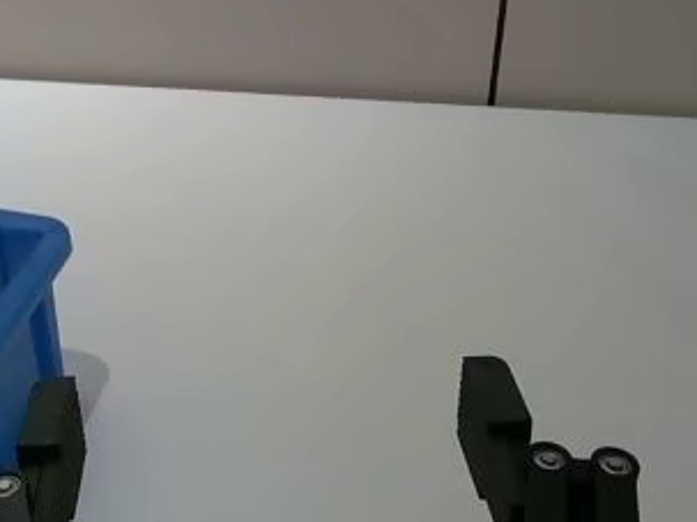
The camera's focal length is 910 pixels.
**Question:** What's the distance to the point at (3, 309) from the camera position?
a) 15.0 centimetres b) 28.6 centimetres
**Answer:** b)

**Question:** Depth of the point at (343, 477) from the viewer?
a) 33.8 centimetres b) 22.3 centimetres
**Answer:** a)

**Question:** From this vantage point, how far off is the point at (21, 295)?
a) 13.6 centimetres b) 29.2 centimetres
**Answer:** b)

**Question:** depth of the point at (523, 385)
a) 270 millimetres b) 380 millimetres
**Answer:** b)

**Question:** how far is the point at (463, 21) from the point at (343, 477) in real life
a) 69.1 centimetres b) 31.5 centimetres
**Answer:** b)

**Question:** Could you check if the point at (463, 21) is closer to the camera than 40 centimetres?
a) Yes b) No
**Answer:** b)

